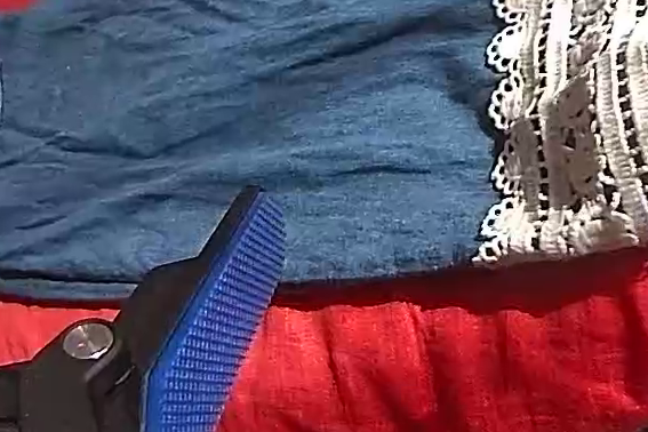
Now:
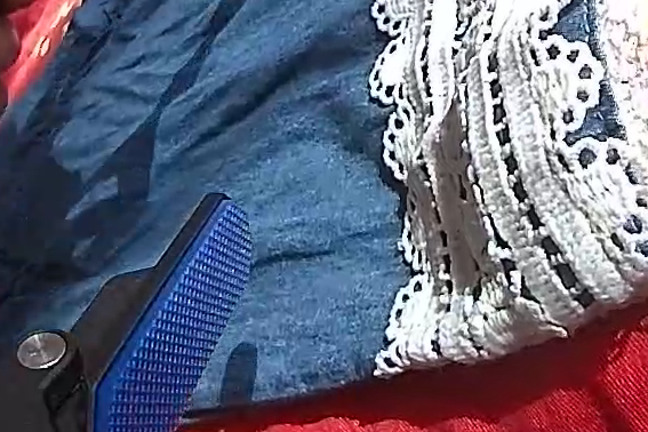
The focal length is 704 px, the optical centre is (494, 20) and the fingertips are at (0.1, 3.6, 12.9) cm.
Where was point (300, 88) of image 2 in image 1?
[416, 43]
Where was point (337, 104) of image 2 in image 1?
[453, 63]
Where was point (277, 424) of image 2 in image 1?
[337, 305]
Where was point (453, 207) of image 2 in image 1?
[557, 151]
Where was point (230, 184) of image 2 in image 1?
[333, 104]
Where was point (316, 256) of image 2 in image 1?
[413, 173]
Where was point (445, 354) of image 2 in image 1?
[541, 248]
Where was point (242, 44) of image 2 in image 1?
out of view
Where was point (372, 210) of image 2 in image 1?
[469, 147]
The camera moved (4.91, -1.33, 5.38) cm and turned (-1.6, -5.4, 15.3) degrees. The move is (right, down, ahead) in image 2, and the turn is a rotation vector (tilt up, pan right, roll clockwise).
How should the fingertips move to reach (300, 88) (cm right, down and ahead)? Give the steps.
In image 1: (416, 43)
Lens distortion: small
Corrected for the turn = (416, 43) rotated by (1.6, 5.4, -15.3) degrees = (488, 34)
Shift in x = 488 - 300 = 188 px
Pixels from centre = 488 - 494 = -6 px
Depth = (focal length * move right - pixels from centre * move ahead) / shift = (704 * 4.91 - (-6) * 5.38) / 188 = (3456.64 - (-32.28)) / 188 = 3488.92 / 188 = 18.6 cm
Right of the camera ≈ -5.3 cm
Down from the camera ≈ 1.8 cm
From the fingertips = (right, down, depth) - fingertips = (-5.3, 1.8, 18.6) - (0.1, 3.6, 12.9) = (-5.4, -1.8, 5.7) cm
If I closed now, would that point be between the fingertips? no
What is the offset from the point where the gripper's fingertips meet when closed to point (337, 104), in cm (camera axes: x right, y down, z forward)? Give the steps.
In image 1: (453, 63)
Lens distortion: small
Corrected for the turn = (453, 63) rotated by (1.6, 5.4, -15.3) degrees = (529, 44)
Shift in x = 529 - 337 = 192 px
Pixels from centre = 529 - 494 = 35 px
Depth = (focal length * move right - pixels from centre * move ahead) / shift = (704 * 4.91 - 35 * 5.38) / 192 = (3456.64 - 188.3) / 192 = 3268.34 / 192 = 17.0 cm
Right of the camera = (x - centre x) * depth / focal length = (337 - 494) * 17.0 / 704 = -3.8 cm
Down from the camera = (y - centre y) * depth / focal length = (104 - 20) * 17.0 / 704 = 2.0 cm
From the fingertips = (right, down, depth) - fingertips = (-3.8, 2.0, 17.0) - (0.1, 3.6, 12.9) = (-3.9, -1.6, 4.1) cm
If I closed now, would that point be between the fingertips? no
